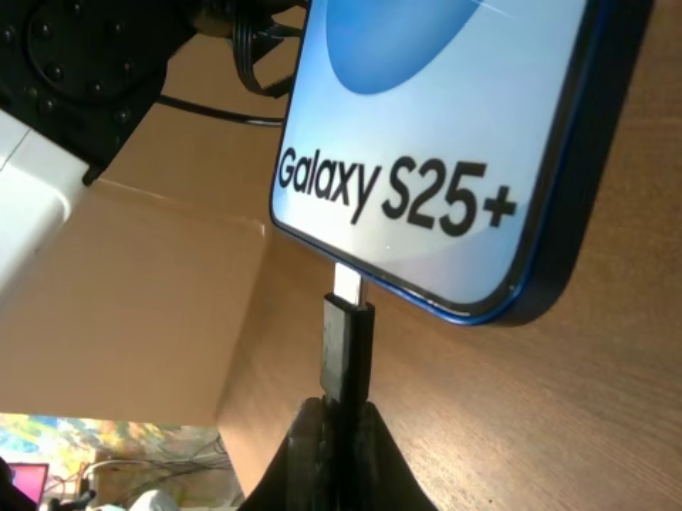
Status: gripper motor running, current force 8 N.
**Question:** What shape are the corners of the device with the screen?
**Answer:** Rounded

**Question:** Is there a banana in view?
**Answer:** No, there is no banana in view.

**Question:** Give the 3D distance separating the surface at (436, 295) and the surface at (421, 351).
**Answer:** 39.2 cm or so.

**Question:** Give me the direct distance from the surface at (6, 368) to the spot at (348, 348).
**Answer:** I'd say 85.0 cm.

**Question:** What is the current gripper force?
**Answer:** 8 N

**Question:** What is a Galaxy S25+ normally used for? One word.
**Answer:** Communication

